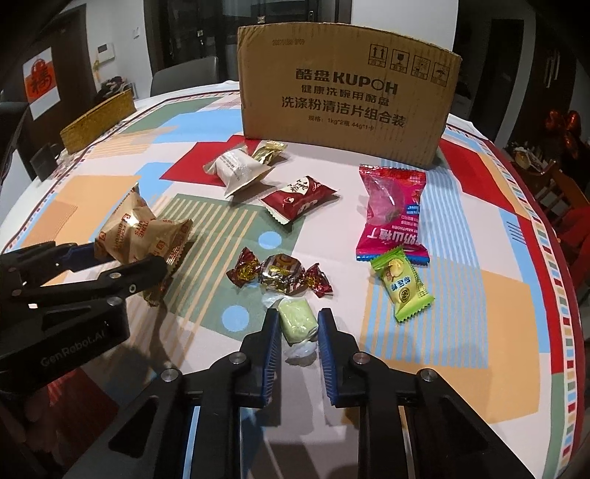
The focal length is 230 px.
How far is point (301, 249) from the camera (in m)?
0.162
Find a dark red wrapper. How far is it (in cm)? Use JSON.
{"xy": [285, 203], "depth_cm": 16.5}
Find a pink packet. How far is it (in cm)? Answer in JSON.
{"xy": [394, 190], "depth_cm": 15.2}
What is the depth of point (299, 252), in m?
0.160
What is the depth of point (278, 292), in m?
0.136
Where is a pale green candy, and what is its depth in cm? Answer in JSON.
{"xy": [298, 320], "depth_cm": 11.6}
